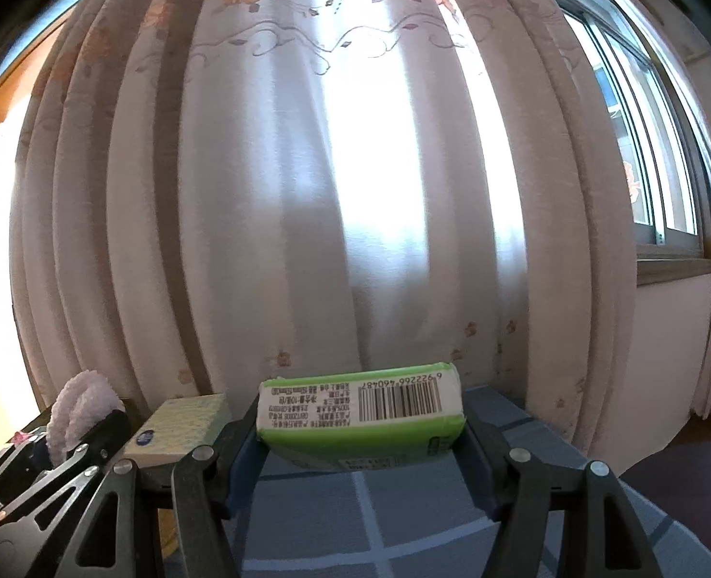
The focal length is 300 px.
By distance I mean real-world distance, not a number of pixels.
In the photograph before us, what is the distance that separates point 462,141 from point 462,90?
0.07 metres

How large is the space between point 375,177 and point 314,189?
7.2 cm

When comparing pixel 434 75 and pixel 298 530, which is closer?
pixel 298 530

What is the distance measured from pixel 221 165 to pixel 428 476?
37.2cm

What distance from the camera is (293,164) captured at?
28.8 cm

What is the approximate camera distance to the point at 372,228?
32.4 centimetres

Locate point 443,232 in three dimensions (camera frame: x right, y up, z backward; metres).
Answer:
(0.101, 0.066, -0.327)

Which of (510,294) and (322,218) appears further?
(510,294)

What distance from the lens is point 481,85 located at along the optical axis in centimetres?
29.5

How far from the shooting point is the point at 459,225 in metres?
0.32

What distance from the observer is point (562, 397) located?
0.25 m

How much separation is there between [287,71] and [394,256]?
0.842ft

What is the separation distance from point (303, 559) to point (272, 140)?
1.222 ft

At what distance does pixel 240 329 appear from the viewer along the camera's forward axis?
31.4cm

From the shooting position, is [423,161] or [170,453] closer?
[170,453]

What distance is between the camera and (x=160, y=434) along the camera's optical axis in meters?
0.21

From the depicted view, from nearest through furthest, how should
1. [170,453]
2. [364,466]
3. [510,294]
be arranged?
[364,466]
[170,453]
[510,294]

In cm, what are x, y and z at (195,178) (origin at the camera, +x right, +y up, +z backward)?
(-17.8, 12.7, -28.1)

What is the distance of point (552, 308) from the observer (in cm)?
25.6

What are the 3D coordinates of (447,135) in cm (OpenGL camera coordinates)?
(10.5, 18.1, -30.1)

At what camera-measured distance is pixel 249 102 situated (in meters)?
0.27

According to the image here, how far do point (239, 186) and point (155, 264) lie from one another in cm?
12.9

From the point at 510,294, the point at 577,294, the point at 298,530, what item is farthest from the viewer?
the point at 510,294
